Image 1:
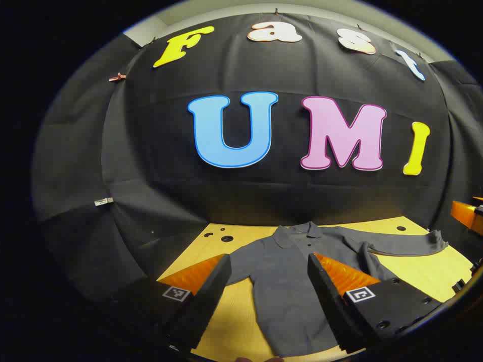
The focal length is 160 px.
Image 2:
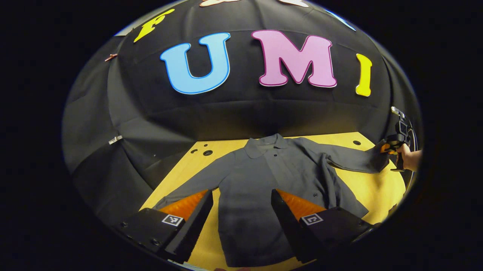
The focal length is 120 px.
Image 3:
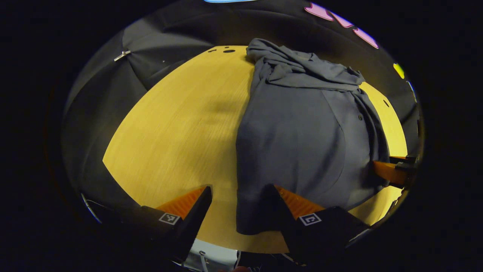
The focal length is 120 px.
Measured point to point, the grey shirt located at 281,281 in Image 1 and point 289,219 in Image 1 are 37.0 cm apart.
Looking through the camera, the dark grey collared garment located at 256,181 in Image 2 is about 36.6 cm away.
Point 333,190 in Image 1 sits 55.9 cm from the camera.
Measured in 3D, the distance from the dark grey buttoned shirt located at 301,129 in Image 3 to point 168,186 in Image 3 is 21.7 cm.
